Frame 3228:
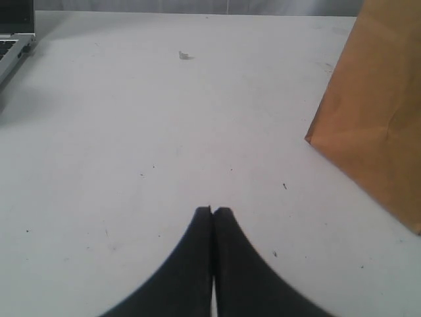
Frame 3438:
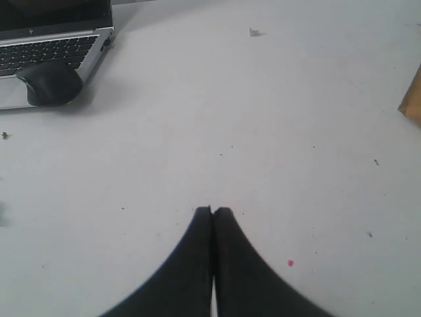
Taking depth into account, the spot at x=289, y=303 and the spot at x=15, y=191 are 316 millimeters apart.
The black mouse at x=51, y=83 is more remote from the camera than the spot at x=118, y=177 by 77 millimeters.
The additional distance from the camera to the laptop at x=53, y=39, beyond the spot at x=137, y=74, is 84 millimeters.
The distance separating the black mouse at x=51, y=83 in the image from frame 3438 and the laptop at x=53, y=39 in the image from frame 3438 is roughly 194 millimeters.
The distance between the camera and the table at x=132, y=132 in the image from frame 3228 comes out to 361 millimeters.
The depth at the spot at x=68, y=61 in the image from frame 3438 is 468 millimeters.
